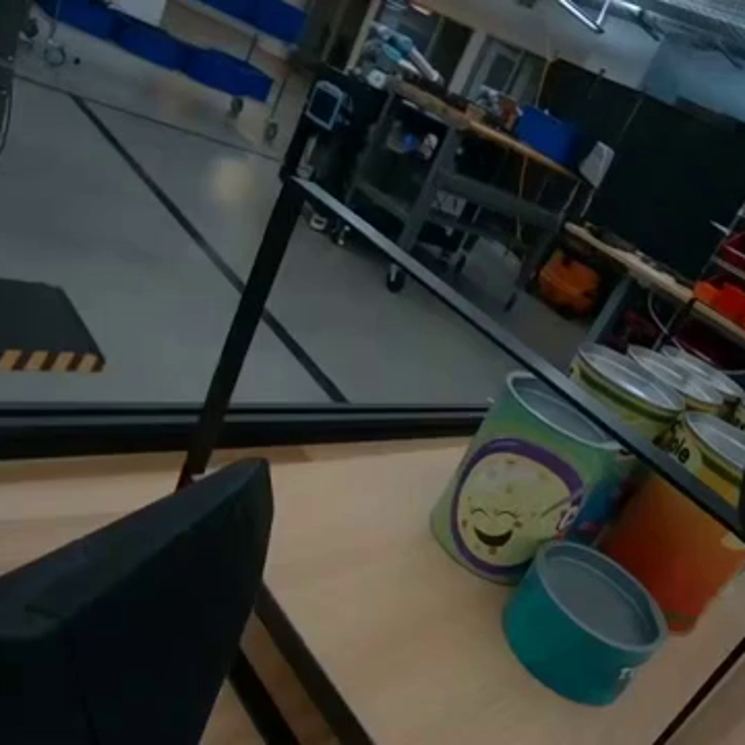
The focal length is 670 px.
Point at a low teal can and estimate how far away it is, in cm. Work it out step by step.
Pixel: (584, 621)
Edge pixels: (524, 582), (638, 667)
Apparent size = sqrt((638 - 524)^2 + (667 - 582)^2) = 142 px
Physical size: about 5.6 cm
Distance from the camera = focal length * physical size / apparent size = 670 * 5.6 / 142 = 26.4 cm
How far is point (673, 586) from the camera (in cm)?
34.1
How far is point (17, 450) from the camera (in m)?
0.314
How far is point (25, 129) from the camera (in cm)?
316.6
